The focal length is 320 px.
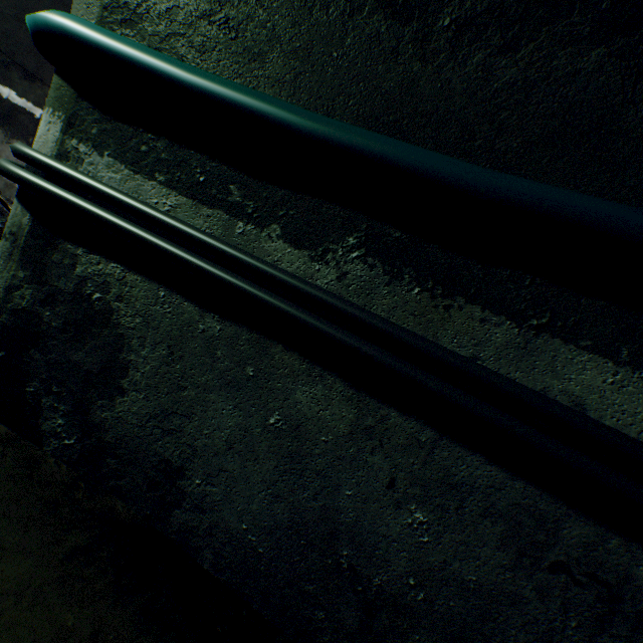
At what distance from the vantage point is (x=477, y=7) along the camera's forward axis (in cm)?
97

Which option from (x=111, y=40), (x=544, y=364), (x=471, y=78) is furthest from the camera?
(x=111, y=40)

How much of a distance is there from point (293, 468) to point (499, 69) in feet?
4.79

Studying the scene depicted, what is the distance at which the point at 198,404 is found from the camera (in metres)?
1.28

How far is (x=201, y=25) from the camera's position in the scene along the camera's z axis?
1.21 m

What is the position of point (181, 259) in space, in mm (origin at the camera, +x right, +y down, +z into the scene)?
(-519, -229, 1190)

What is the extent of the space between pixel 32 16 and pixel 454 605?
8.23 ft

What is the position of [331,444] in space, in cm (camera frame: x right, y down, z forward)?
(3, 44, 114)

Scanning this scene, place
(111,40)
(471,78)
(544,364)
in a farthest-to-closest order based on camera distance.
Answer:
(111,40)
(471,78)
(544,364)

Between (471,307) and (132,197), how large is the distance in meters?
1.33

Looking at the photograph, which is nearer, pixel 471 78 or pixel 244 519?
pixel 471 78

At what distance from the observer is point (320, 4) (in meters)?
1.12

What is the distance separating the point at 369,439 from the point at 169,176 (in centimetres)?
126

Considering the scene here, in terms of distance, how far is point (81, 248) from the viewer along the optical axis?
1364 mm

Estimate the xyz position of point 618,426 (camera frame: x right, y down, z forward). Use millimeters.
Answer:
(788, 279, 853)

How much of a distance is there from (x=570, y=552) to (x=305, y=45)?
1.79 meters

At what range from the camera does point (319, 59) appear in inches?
44.6

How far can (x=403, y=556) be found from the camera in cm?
103

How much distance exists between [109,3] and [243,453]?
6.05 ft

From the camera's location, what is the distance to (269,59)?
1.17 m

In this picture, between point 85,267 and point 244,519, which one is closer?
point 244,519

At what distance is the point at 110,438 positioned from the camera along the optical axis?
1371 millimetres
